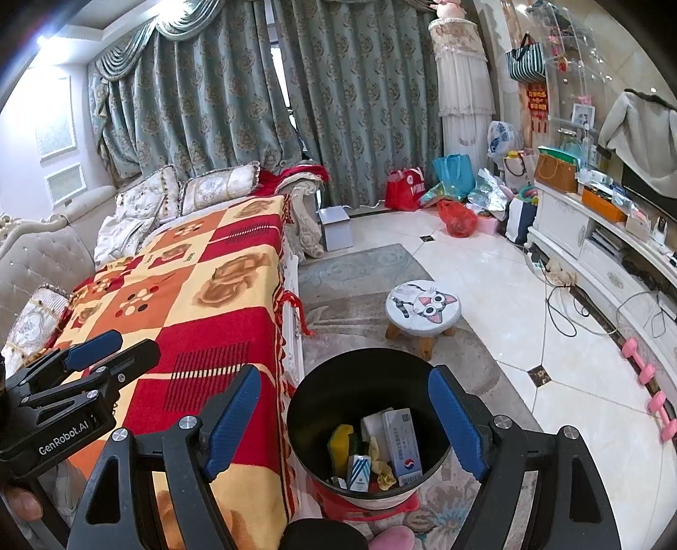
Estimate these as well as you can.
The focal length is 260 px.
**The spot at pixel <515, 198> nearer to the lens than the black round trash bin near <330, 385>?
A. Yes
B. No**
B.

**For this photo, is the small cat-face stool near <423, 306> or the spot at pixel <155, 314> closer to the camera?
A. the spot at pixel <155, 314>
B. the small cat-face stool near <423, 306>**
A.

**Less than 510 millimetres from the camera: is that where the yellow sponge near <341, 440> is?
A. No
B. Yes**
B.

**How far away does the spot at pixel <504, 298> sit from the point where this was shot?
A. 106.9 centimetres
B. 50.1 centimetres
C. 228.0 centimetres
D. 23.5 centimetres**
A.

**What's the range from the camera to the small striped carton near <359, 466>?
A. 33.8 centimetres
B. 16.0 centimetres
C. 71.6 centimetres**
A.

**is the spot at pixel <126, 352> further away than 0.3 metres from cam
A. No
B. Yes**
A.

